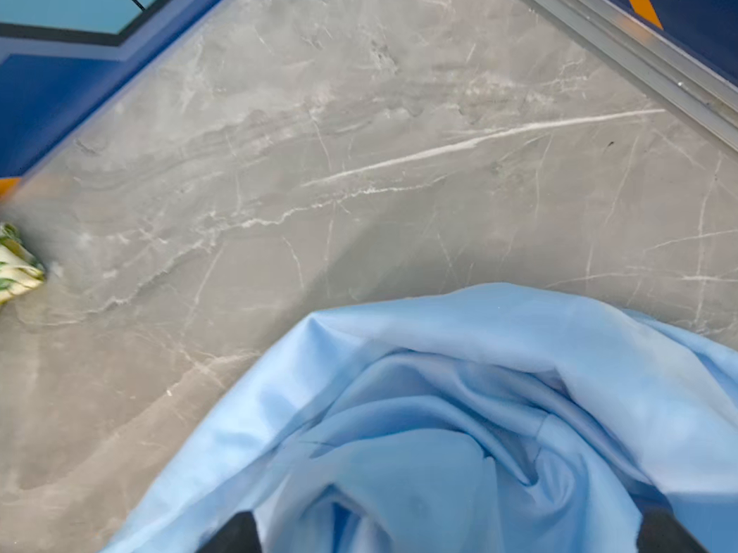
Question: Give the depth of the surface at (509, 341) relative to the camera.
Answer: 16.4 centimetres

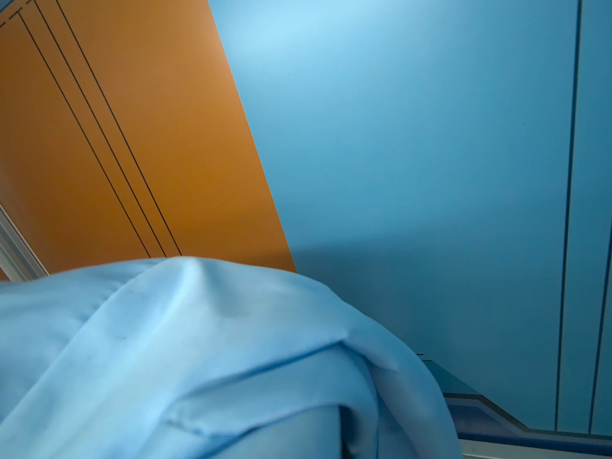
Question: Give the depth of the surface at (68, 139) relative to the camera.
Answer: 40.5 centimetres

